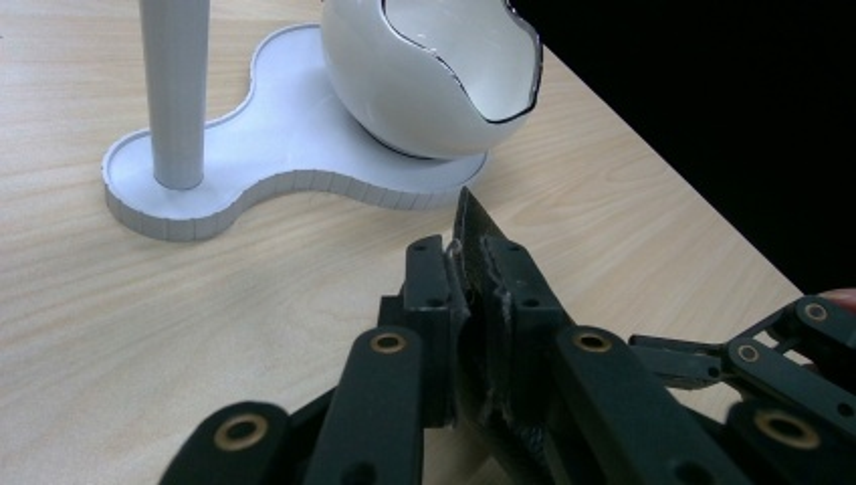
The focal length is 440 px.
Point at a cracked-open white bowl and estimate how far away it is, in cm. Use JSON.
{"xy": [435, 69], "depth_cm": 20.1}
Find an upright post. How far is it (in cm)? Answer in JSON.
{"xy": [176, 91], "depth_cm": 15.8}
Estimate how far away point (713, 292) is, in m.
0.361
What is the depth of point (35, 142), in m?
0.193
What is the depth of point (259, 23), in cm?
31.7
